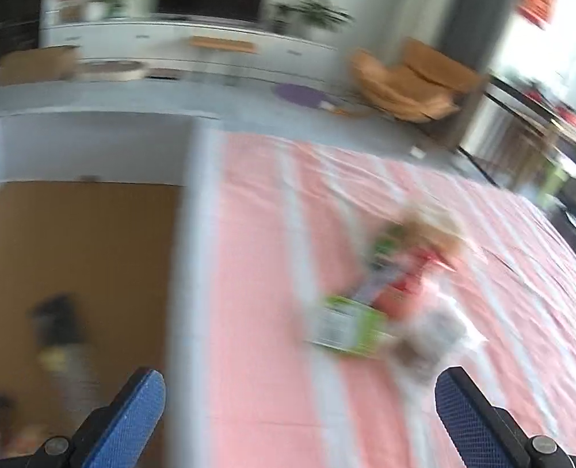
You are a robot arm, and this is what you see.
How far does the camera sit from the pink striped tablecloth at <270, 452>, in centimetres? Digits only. 22.3
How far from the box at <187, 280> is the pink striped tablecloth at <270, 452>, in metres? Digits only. 0.180
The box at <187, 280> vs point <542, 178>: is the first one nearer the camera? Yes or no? Yes
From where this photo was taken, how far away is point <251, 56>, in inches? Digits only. 99.7
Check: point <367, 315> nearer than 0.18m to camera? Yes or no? No
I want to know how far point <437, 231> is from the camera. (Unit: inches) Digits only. 17.2
